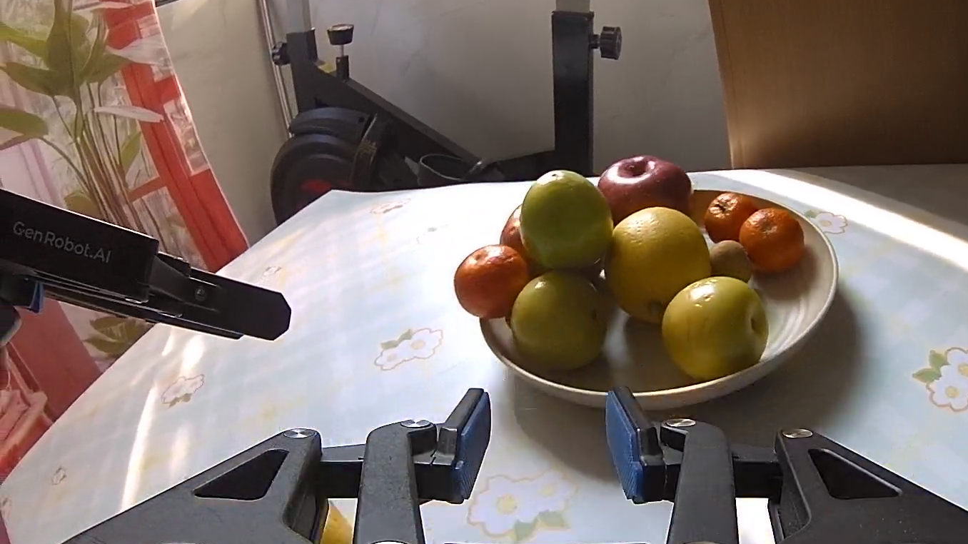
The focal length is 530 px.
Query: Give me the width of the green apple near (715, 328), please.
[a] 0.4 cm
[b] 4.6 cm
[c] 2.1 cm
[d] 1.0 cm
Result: b
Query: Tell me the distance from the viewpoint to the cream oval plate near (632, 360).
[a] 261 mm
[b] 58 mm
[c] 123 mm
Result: a
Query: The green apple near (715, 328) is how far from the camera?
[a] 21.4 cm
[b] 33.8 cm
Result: a
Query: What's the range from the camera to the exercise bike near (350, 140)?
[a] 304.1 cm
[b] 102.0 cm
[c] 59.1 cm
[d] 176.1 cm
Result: b
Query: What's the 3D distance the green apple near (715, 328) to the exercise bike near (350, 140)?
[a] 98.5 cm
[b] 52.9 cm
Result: a
